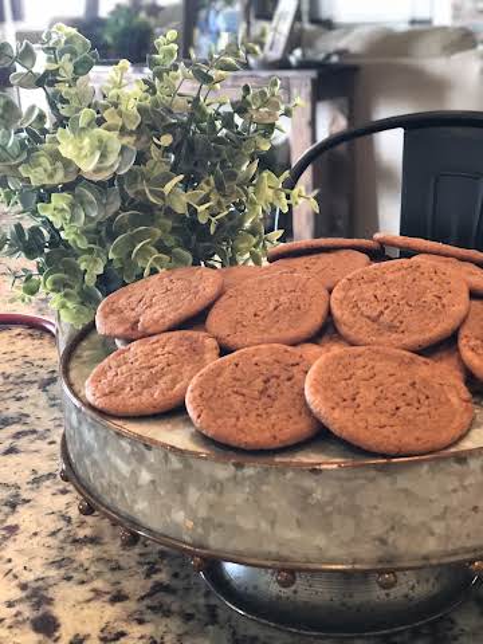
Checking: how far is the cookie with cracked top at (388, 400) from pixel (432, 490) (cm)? 4.7 cm.
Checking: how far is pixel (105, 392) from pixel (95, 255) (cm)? 17.3 cm.
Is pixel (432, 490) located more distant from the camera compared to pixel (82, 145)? No.
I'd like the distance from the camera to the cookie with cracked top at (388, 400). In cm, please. 55.4 cm.
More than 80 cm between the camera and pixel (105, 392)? No.
